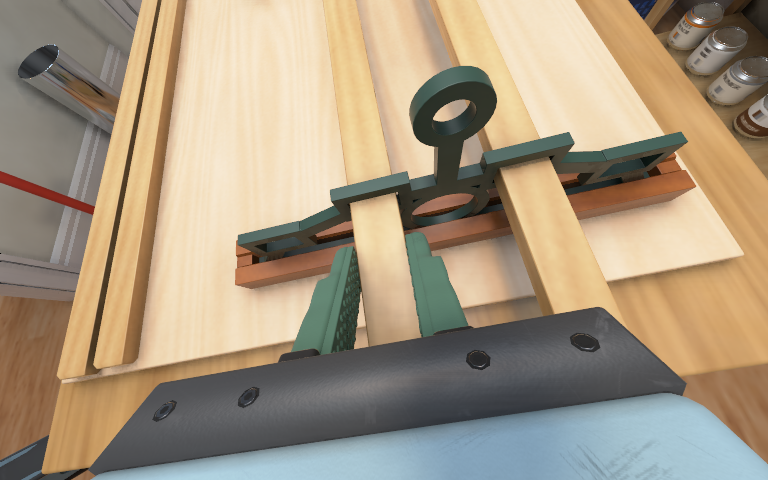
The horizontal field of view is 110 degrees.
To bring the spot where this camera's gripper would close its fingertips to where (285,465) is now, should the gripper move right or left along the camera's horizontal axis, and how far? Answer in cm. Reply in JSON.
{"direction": "left", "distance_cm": 1.6}

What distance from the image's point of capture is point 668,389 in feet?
0.142

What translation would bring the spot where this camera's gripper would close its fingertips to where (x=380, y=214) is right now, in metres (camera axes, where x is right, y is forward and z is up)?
(-0.002, 0.002, 0.023)

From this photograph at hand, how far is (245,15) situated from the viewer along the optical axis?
37.8 centimetres

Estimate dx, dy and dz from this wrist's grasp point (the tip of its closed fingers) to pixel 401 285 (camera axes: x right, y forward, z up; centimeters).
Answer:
(0.9, -1.4, -1.5)

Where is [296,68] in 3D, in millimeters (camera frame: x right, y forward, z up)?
(-105, 326, 206)

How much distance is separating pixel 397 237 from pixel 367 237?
0.017m

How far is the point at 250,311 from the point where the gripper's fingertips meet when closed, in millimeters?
152

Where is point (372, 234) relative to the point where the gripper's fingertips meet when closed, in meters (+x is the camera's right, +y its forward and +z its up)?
(-0.006, -0.002, 0.012)

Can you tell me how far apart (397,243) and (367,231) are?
0.019m

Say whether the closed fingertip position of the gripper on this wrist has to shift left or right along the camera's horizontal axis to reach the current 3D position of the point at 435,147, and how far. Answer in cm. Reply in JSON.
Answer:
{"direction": "right", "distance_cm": 2.6}

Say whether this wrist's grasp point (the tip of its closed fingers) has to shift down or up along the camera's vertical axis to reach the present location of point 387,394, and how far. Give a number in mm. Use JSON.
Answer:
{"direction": "down", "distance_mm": 22}

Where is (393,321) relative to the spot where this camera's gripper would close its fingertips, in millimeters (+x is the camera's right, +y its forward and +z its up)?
(5, -19, -32)

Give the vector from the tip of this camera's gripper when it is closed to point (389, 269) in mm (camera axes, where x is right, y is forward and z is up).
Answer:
(3, -10, -7)

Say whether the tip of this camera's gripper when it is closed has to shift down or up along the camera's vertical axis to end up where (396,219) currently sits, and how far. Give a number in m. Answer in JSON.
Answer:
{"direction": "up", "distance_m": 0.020}

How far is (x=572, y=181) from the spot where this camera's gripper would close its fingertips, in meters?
0.162

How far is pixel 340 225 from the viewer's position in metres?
0.224

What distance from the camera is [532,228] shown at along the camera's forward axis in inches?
5.53

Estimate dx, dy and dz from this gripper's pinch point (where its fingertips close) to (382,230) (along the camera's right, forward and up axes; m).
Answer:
(0.000, -0.002, 0.014)

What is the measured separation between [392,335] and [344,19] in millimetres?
243
